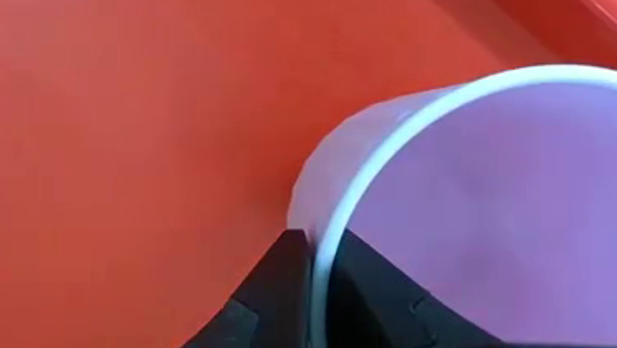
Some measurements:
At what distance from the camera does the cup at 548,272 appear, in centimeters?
15.1
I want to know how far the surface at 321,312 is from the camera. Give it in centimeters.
9.1
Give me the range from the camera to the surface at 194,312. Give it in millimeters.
212
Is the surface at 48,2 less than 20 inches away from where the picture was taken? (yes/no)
Yes
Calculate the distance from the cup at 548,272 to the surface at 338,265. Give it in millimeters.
87
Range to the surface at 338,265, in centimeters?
8.9
